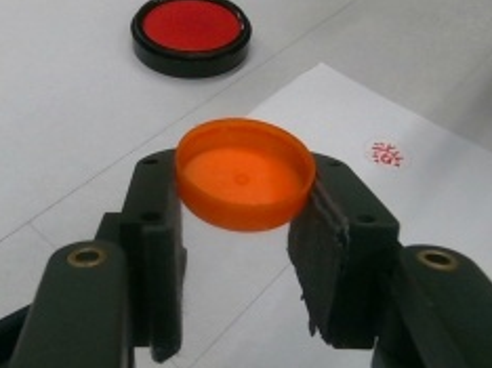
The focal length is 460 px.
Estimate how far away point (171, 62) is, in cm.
24.0
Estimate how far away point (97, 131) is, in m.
0.222
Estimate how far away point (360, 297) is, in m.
0.086
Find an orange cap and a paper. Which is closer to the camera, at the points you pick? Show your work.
Orange cap: pixel (244, 165), depth ≈ 11.0 cm
Paper: pixel (469, 205), depth ≈ 20.4 cm
Compare the depths: 11.0 < 20.4
Closer to the camera: orange cap
